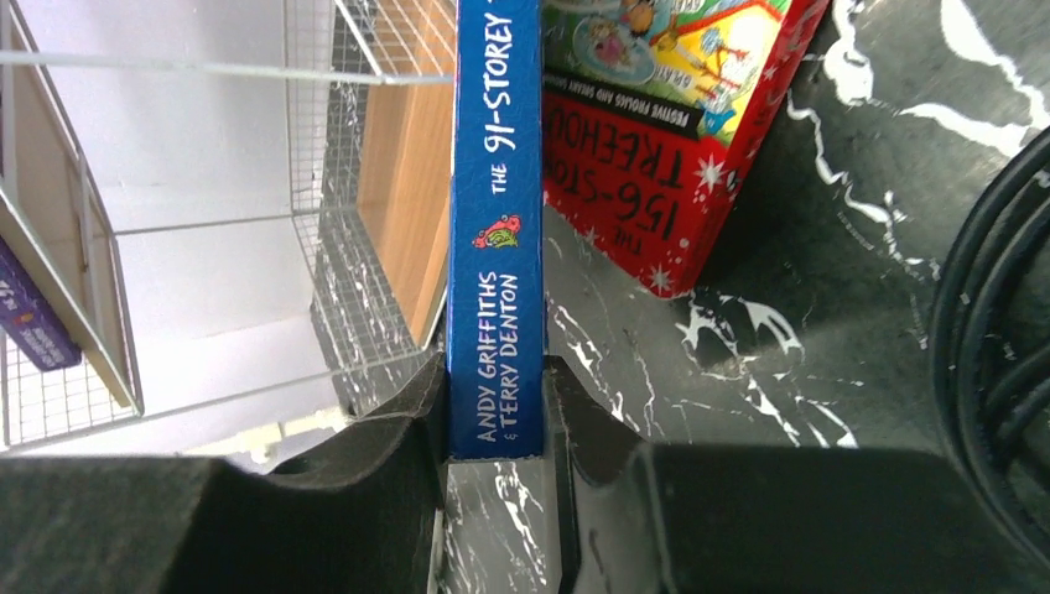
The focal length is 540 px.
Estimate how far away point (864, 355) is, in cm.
17.7
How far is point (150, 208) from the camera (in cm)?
70.2
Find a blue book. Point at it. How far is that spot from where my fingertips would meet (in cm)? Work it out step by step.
Where the fingertips would meet: pixel (497, 366), depth ≈ 14.9 cm
Blue book: pixel (497, 308), depth ≈ 12.4 cm
Forward = object depth - fingertip depth = 12.4 - 14.9 = -2.5 cm
Right of the fingertips ≈ 0.1 cm
Down from the fingertips ≈ -1.6 cm
Straight-line distance = √(forward² + right² + down²) = √((-2.5)² + 0.1² + (-1.6)²) = 3.0 cm
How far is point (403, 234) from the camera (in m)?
0.486
